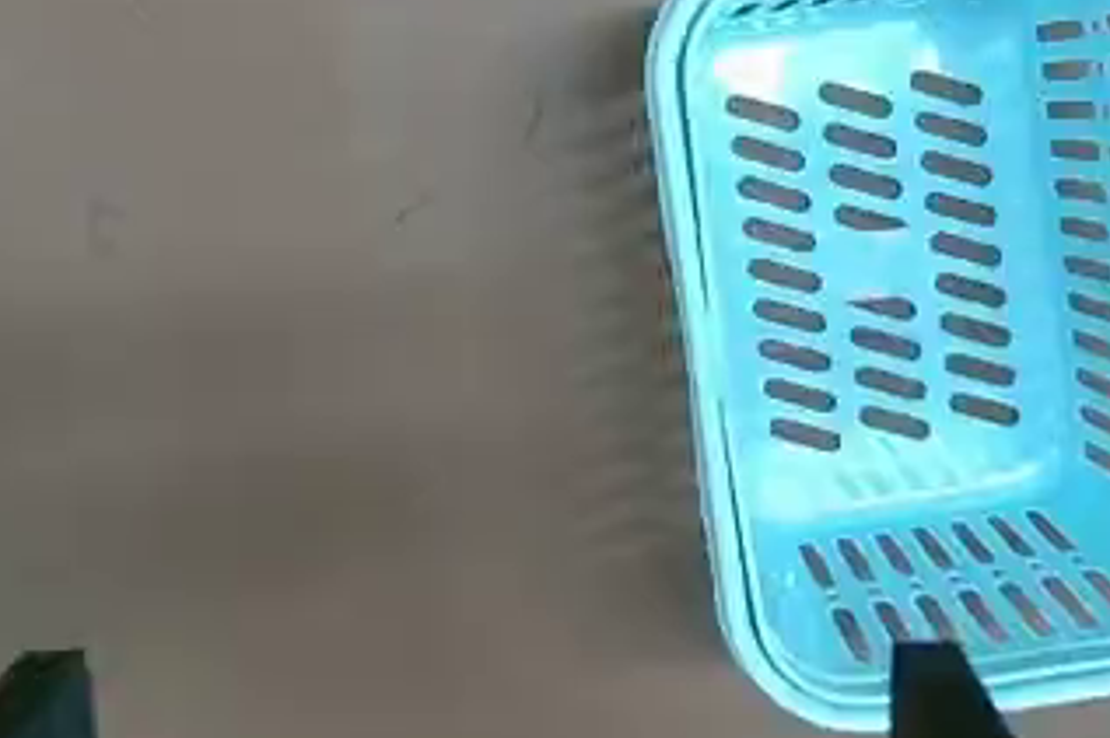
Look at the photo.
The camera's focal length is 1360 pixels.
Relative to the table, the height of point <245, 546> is 0.0 inches.
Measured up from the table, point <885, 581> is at 1.7 inches.
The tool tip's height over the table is 17.4 inches.
